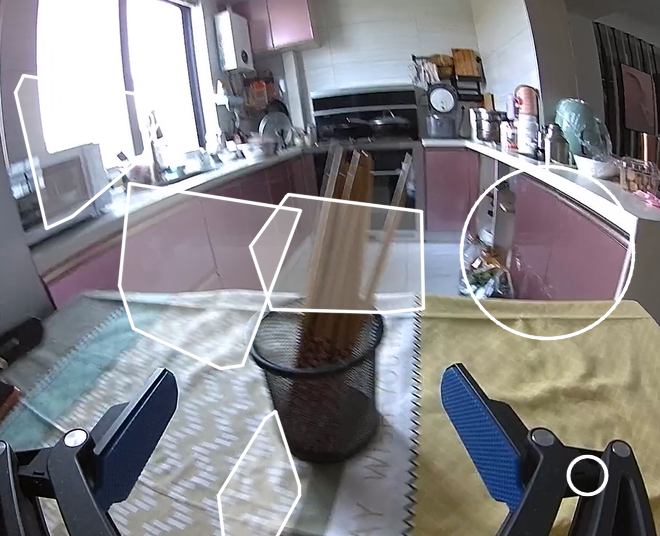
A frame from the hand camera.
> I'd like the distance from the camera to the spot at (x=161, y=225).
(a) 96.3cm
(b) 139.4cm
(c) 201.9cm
a
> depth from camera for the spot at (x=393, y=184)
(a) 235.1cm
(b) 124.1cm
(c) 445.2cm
a
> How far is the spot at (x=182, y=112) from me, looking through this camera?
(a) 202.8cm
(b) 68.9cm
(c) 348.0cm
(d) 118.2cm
a
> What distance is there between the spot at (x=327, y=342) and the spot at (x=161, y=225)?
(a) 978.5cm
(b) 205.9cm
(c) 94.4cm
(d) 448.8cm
c
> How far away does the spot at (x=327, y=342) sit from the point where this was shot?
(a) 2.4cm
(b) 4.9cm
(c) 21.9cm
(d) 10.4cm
c
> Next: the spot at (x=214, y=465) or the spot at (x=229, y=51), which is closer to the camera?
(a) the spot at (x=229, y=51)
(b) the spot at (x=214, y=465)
b
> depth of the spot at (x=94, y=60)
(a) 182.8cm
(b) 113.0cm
b
